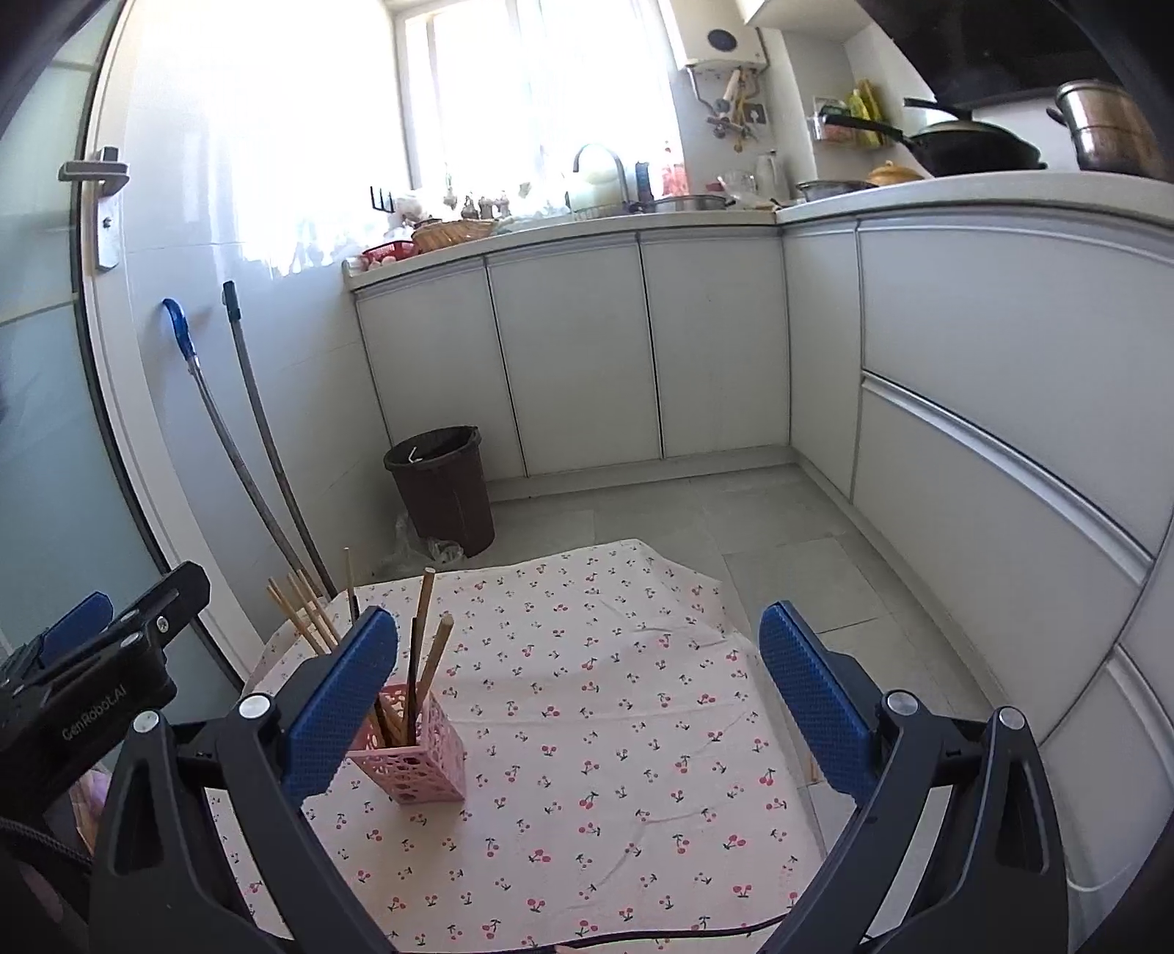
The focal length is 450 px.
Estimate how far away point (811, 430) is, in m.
1.12
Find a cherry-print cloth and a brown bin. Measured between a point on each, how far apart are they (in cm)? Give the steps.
Cherry-print cloth: pixel (601, 690), depth ≈ 41.9 cm
Brown bin: pixel (438, 472), depth ≈ 103.3 cm
Difference in the image plane ≈ 42.6 cm
Depth difference = 103.3 − 41.9 = 61.4 cm
Total distance = √(difference in the image plane² + depth difference²) = √(42.6² + 61.4²) = 74.7 cm
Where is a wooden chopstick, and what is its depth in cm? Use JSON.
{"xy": [295, 617], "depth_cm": 31.4}
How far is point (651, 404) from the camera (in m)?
1.25
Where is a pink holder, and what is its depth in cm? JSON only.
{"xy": [430, 770], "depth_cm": 29.5}
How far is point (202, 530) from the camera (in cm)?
54.0
